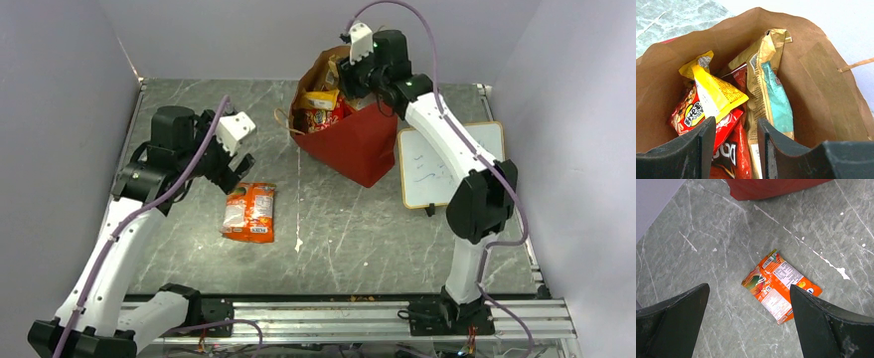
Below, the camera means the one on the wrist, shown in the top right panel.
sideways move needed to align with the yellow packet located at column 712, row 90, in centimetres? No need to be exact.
left 4
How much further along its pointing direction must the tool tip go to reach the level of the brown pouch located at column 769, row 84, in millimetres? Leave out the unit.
56
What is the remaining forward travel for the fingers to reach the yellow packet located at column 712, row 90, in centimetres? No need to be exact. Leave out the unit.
7
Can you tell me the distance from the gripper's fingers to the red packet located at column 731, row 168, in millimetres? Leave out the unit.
143
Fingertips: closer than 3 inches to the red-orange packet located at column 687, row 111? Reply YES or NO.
NO.
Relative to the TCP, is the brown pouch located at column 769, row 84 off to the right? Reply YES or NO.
YES.
